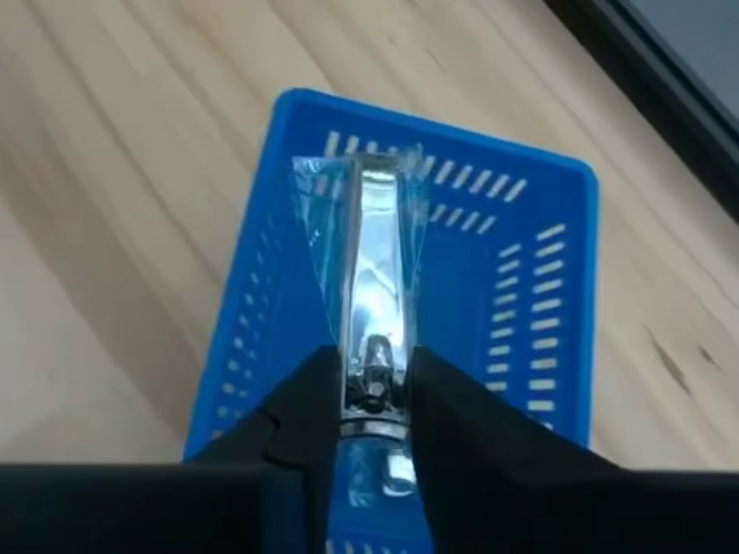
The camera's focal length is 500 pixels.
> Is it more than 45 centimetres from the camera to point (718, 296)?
no
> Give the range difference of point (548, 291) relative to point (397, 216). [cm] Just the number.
6.3
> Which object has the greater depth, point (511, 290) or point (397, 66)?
point (397, 66)
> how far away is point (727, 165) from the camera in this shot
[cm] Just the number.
25.1
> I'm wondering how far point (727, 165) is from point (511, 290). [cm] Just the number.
13.9
